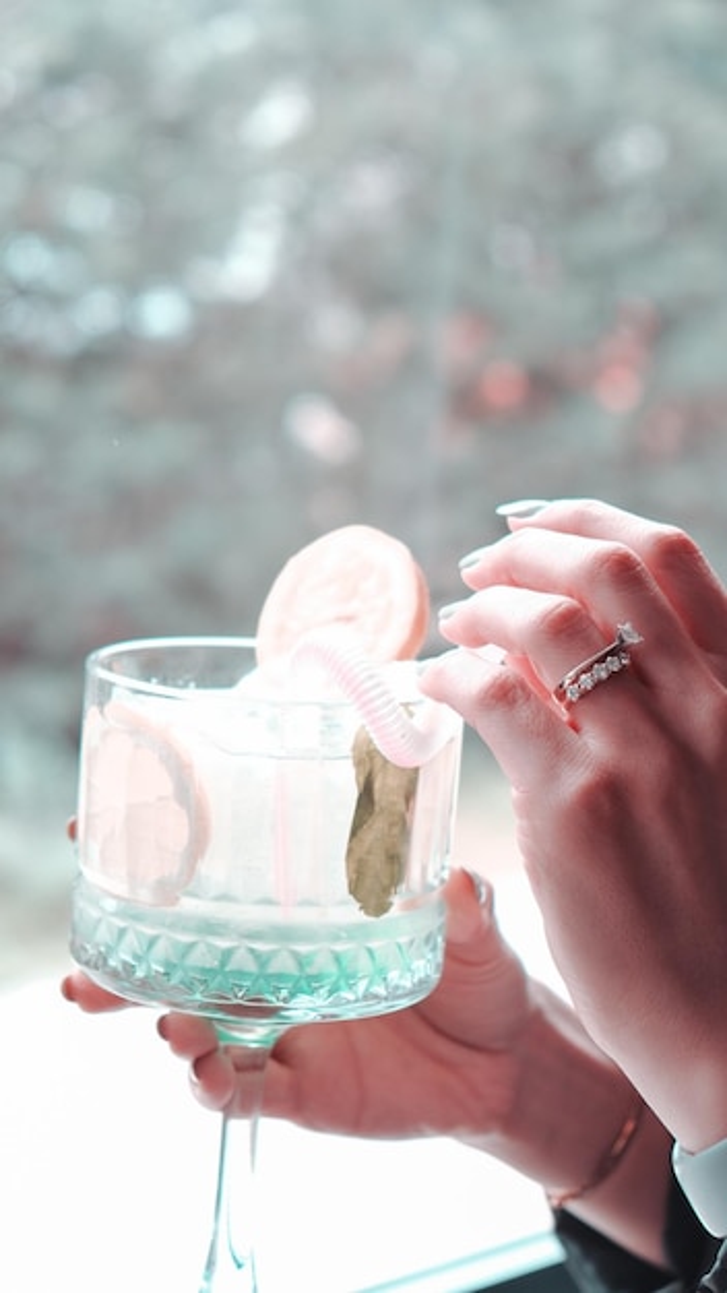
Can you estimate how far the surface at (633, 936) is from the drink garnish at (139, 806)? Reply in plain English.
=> Somewhere around 0.121 m.
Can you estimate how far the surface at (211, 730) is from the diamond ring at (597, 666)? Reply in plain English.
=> Somewhere around 0.091 m.
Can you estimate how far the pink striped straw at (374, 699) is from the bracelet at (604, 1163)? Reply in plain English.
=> Somewhere around 0.259 m.
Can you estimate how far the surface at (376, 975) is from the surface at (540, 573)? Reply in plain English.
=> Somewhere around 0.104 m.
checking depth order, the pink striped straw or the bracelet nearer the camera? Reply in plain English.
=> The pink striped straw.
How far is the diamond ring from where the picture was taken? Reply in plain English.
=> The depth is 0.563 m.
